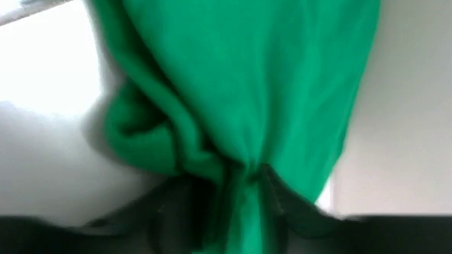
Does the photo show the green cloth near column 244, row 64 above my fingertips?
yes
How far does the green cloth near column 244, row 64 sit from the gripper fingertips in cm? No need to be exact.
5cm
